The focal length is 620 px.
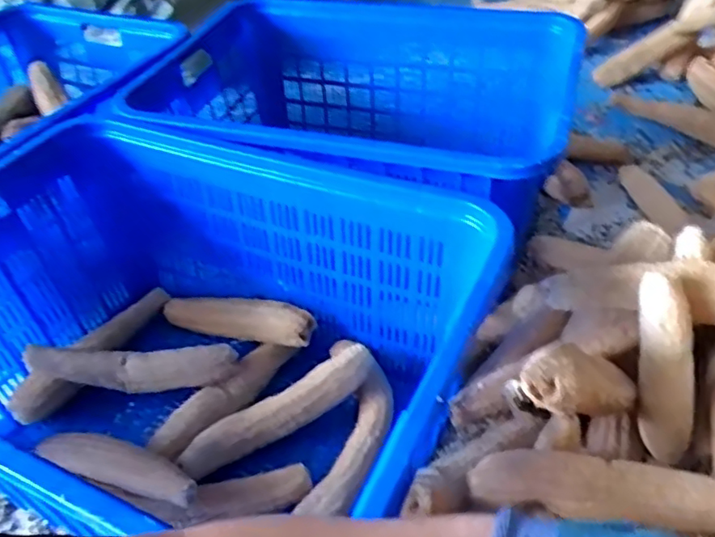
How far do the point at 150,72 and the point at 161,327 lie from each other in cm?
49.5

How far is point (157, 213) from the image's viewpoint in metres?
1.181

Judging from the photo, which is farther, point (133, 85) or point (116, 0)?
point (116, 0)

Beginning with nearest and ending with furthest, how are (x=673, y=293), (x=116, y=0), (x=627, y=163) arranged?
(x=673, y=293) → (x=627, y=163) → (x=116, y=0)

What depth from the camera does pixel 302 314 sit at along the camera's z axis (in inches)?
42.73

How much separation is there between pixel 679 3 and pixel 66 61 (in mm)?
1896

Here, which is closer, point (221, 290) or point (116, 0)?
point (221, 290)

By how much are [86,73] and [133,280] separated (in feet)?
2.795

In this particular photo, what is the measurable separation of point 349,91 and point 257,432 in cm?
94.1

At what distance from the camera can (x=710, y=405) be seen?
87.2cm

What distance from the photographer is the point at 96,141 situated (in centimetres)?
110.3

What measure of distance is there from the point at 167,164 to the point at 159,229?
5.92 inches

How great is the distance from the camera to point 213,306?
1.166m

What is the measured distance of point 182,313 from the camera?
1.188 metres

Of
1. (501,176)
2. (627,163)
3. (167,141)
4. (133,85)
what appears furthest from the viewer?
(627,163)

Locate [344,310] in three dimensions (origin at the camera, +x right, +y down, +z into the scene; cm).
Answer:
(-2.4, 7.5, 109.4)

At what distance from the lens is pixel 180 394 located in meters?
1.071

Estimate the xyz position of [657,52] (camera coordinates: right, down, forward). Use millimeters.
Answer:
(906, -654, 1868)

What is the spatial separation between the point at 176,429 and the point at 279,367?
205 mm

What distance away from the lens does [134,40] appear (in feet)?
4.988

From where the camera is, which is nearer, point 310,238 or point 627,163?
point 310,238

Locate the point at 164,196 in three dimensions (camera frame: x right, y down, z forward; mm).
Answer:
(-358, -133, 1148)

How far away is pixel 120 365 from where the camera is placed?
1055 millimetres
